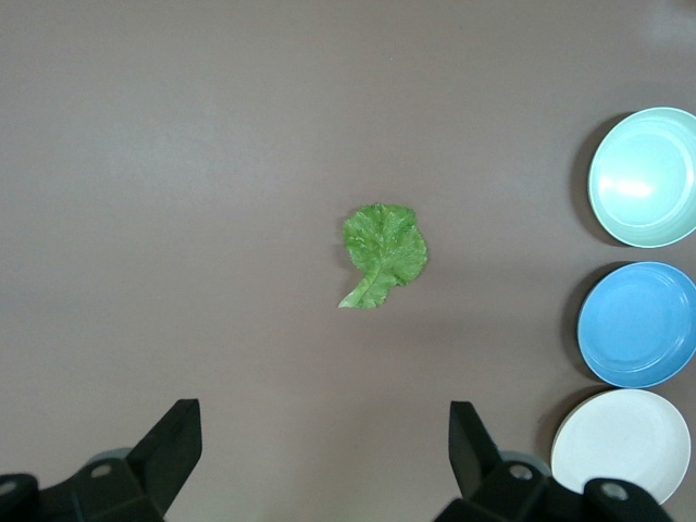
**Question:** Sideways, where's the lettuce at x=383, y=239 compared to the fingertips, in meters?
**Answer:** right by 0.054

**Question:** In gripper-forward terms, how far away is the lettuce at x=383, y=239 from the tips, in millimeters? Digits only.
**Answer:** 437

